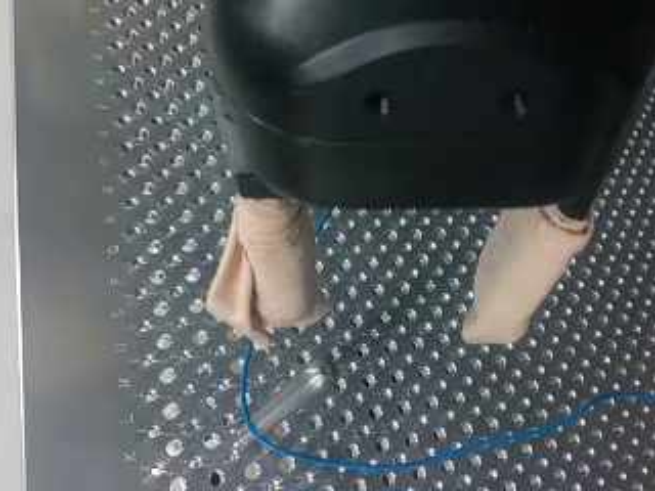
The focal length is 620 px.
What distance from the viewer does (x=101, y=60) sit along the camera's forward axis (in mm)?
430

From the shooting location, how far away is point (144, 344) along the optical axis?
1.189 feet

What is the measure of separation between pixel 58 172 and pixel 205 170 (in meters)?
0.09

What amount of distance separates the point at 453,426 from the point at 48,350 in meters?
0.24

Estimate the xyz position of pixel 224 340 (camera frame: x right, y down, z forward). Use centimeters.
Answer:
(-6.2, 5.7, 37.6)

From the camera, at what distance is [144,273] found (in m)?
0.38

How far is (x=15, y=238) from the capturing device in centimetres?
36.7

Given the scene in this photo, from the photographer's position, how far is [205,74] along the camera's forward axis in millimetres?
452

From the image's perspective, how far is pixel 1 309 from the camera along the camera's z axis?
0.35 metres

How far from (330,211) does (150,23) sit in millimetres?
185

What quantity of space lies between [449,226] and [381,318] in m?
0.09

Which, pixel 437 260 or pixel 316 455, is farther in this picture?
pixel 437 260

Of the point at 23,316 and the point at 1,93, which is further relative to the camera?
the point at 1,93

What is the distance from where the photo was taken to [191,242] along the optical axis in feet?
1.30

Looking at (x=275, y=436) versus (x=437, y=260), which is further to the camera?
(x=437, y=260)

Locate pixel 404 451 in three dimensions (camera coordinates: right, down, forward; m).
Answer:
(0.047, 0.127, 0.379)

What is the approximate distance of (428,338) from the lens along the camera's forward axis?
41.6cm

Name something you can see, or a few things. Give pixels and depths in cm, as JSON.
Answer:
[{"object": "post", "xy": [289, 399], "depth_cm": 25.0}]
